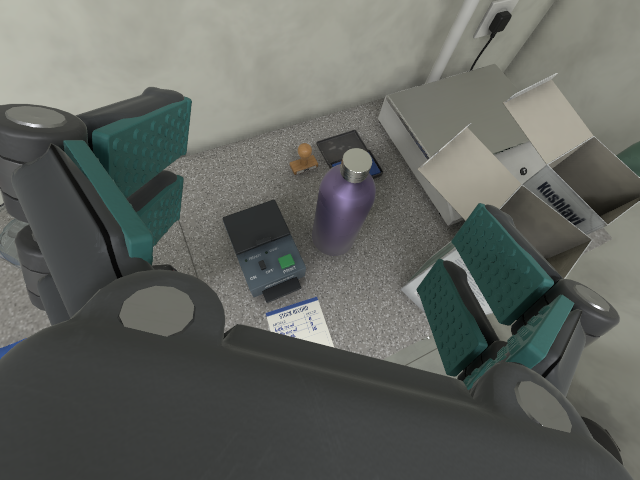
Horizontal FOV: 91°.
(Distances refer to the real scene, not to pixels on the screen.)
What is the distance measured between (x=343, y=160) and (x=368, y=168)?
0.036 m

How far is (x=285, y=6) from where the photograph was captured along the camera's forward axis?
52.4 cm

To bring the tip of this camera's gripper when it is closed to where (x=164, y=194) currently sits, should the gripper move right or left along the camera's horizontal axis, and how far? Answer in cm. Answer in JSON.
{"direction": "left", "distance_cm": 5.6}

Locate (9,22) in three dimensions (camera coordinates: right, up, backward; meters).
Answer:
(-0.393, 0.275, -0.394)

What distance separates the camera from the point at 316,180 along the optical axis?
28.58 inches

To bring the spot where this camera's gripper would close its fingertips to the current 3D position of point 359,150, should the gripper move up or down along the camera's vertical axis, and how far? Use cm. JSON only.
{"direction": "up", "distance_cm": 11.2}

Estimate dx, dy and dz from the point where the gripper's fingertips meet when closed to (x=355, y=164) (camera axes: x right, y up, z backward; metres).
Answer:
(0.047, 0.090, -0.295)

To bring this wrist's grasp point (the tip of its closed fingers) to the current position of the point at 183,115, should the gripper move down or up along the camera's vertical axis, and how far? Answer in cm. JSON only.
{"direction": "up", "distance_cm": 2.9}

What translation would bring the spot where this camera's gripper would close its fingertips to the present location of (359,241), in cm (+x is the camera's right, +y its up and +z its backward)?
(8.4, -1.6, -54.8)

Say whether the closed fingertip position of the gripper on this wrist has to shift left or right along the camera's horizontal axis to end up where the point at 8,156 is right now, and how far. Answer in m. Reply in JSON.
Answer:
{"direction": "left", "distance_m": 0.061}

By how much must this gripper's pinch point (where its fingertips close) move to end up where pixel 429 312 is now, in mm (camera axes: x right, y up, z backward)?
(45, -43, -5)

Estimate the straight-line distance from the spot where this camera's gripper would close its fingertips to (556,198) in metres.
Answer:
0.457

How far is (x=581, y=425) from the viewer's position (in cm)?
4.7

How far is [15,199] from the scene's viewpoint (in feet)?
0.213

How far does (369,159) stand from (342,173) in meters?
0.041

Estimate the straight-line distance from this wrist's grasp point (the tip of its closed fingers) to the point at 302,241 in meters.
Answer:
0.538

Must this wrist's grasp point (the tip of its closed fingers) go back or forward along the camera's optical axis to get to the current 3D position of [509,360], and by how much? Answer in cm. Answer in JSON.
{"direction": "back", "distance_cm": 6.5}

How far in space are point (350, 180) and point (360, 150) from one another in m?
0.043

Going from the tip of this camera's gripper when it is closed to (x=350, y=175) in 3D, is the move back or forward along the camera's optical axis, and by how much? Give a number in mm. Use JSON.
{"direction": "forward", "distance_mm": 299}

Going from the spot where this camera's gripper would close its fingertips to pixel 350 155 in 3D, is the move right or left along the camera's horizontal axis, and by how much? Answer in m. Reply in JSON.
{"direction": "right", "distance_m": 0.040}
